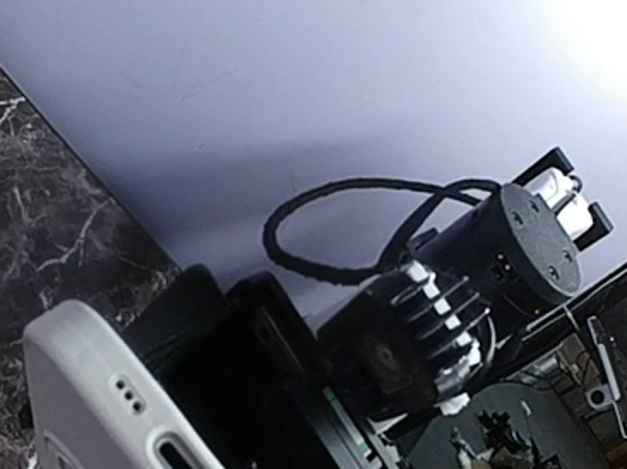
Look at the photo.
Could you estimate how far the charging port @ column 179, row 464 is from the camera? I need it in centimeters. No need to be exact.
About 9 cm
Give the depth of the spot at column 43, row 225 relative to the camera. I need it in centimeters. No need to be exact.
About 57 cm
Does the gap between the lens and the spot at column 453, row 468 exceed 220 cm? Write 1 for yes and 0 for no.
1
